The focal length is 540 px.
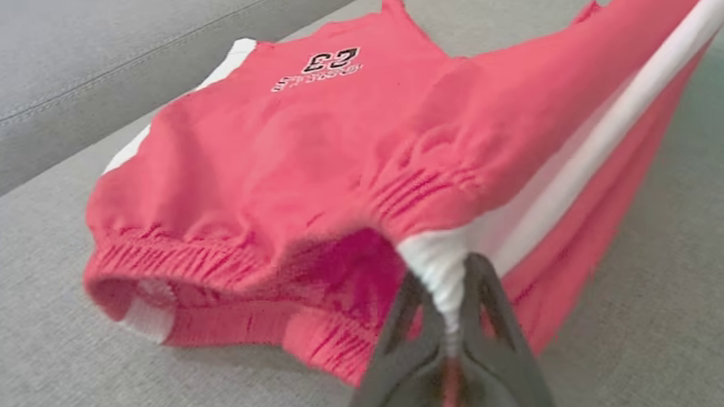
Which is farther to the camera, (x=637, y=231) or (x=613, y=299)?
(x=637, y=231)

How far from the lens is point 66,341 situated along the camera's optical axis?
238 mm

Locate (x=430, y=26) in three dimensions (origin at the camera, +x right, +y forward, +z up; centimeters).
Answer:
(5.2, 40.4, 13.1)

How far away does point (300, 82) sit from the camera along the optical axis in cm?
34.8

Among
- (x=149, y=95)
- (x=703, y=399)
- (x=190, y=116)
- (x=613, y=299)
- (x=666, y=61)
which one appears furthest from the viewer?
(x=149, y=95)

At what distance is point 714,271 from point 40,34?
24.25 inches

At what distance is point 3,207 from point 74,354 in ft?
0.512

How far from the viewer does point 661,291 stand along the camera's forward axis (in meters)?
0.204

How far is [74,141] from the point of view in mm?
541

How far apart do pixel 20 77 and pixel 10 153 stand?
7.4 cm

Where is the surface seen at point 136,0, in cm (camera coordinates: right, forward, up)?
(-23.0, 61.0, 21.0)

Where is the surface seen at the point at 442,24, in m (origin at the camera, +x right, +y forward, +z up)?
(0.061, 0.403, 0.132)

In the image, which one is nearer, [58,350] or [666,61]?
[666,61]

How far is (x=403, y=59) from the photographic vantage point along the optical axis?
0.347 meters

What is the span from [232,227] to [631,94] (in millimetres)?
148

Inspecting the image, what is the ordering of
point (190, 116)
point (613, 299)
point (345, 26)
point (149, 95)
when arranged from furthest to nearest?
1. point (149, 95)
2. point (345, 26)
3. point (190, 116)
4. point (613, 299)

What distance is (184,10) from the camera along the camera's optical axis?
23.77 inches

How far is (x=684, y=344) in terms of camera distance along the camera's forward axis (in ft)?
0.616

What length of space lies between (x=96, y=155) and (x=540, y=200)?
0.323m

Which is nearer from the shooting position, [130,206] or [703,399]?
[703,399]

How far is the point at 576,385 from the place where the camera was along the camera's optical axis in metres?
0.182

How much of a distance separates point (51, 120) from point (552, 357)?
1.647ft

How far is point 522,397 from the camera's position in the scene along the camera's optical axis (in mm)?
71
